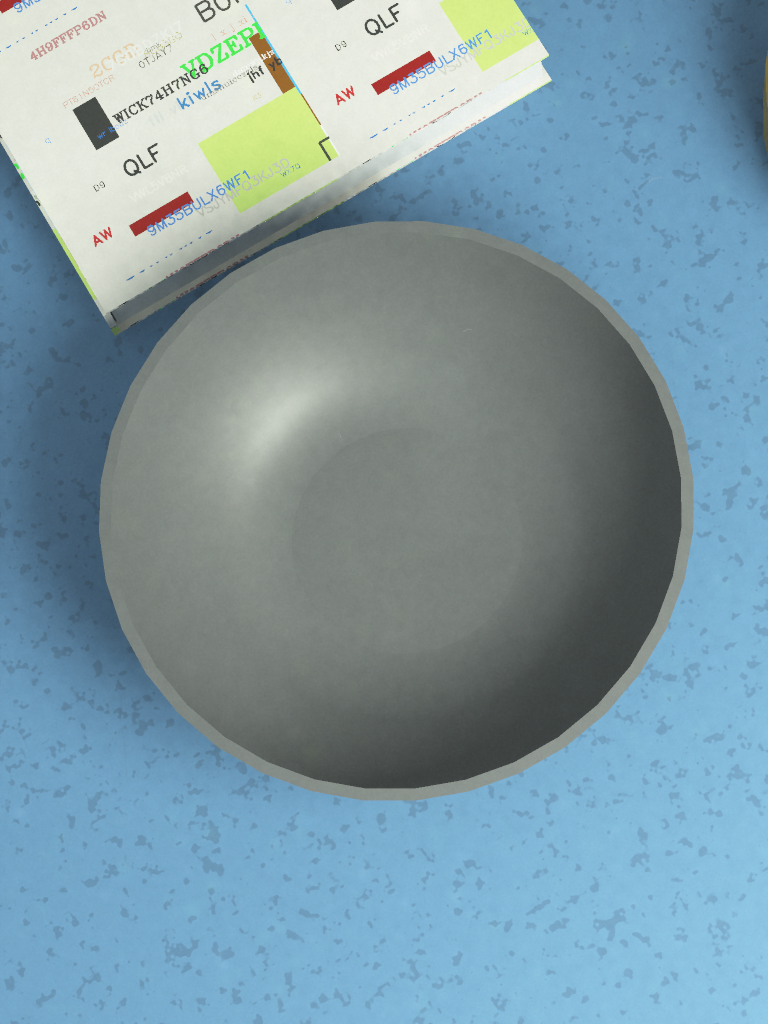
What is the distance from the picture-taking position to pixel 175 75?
0.860 metres

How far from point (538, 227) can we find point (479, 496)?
0.077 meters

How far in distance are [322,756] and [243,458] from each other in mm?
87

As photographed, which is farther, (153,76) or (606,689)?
(153,76)

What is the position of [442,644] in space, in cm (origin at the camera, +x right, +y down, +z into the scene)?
(1.5, 3.4, 83.3)

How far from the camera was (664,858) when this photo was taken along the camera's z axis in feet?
2.687

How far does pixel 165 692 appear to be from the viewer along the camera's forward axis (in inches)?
31.36

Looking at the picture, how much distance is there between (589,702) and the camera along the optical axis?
795 millimetres

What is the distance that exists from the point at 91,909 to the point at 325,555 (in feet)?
0.360

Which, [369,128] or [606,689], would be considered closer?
[606,689]

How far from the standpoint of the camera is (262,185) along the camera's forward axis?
85.1 cm

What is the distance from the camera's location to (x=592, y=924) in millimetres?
817

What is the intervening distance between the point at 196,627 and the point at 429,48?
0.549 feet

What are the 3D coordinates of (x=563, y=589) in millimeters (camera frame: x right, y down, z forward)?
(46, 20, 830)

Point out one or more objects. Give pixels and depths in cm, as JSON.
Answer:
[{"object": "bowl", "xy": [396, 510], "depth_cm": 84.2}]

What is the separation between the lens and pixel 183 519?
2.731 ft

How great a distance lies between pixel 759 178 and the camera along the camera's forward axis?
85.9 cm
